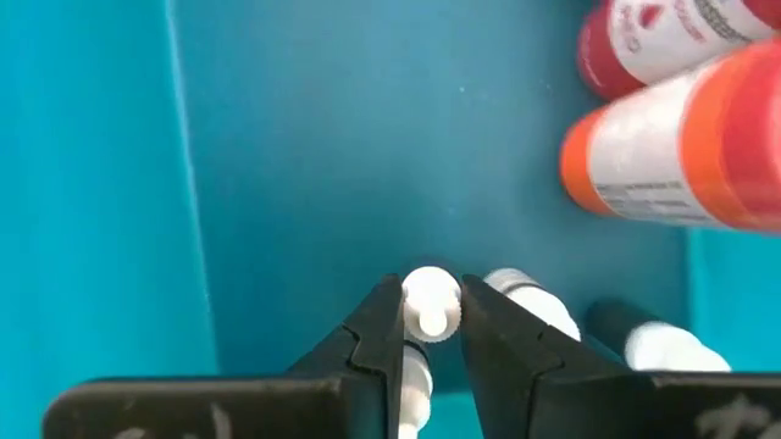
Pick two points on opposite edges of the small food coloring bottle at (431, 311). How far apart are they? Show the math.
Actual span ≈ 1.8 cm
Edge pixels: (431, 266), (431, 342)
Apparent span = 342 - 266 = 76 px
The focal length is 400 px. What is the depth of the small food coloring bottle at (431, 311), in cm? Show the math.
Depth = focal length * actual span / apparent span = 400 * 1.8 / 76 = 9.5 cm
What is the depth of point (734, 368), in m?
0.131
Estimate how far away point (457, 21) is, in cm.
12.6
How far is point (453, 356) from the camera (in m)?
0.135
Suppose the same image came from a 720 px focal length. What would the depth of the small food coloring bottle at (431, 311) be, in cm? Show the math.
Depth = focal length * actual span / apparent span = 720 * 1.8 / 76 = 17.1 cm
